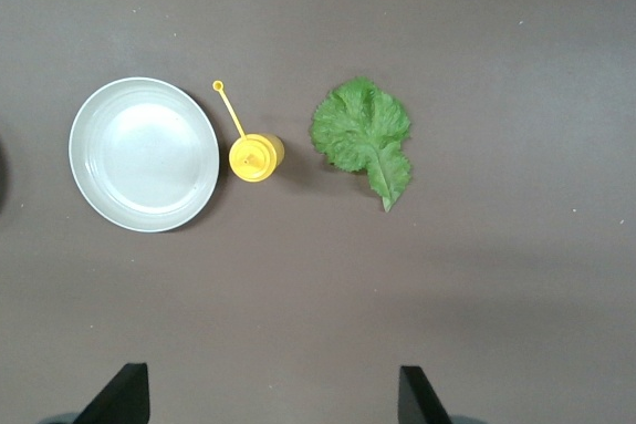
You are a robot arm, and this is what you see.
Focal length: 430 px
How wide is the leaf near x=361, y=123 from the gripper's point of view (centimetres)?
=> Around 14 centimetres across.
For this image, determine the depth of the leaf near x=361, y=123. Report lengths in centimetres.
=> Maybe 54 centimetres.
